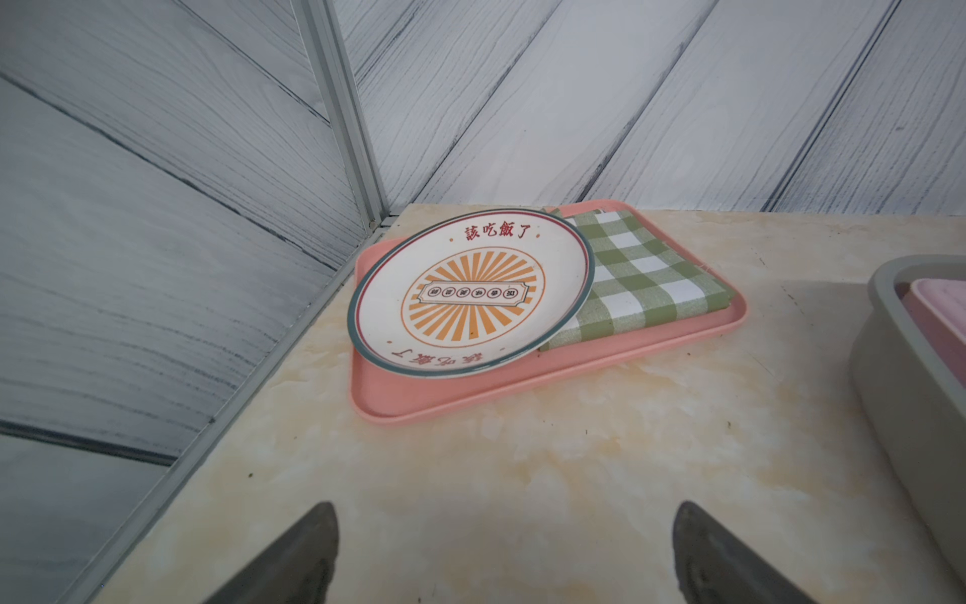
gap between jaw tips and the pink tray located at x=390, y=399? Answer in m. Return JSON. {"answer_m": 0.15}
